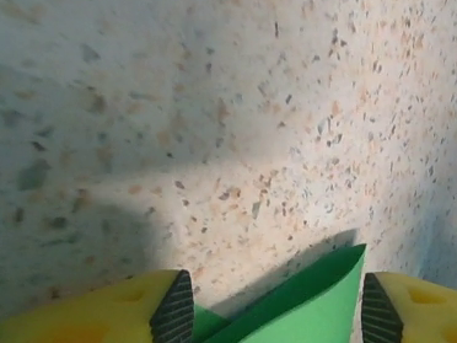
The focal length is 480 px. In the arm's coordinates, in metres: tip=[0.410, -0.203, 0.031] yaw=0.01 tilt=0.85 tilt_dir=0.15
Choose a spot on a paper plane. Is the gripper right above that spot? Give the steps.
Paper plane: at (295, 341)
Where the gripper would land: (207, 250)
Offset right in the picture ≈ 0.022 m
Offset up in the picture ≈ -0.039 m
Picture right, in the arm's axes = (cos(yaw), sin(yaw)) = (cos(0.01), sin(0.01)) = (1.000, 0.010)
Picture up, in the arm's axes = (-sin(yaw), cos(yaw)) = (-0.010, 1.000)
Move = offset right * picture right + offset up * picture up = 0.022 * (1.000, 0.010) + (-0.039) * (-0.010, 1.000) = (0.022, -0.039) m
Goal = tip + move = (0.410, -0.203) + (0.022, -0.039) = (0.432, -0.242) m
Length of the move = sqrt(0.022^2 + (-0.039)^2) = 0.045 m
Lined up (within 0.02 m)? 0.045 >= 0.02, so no
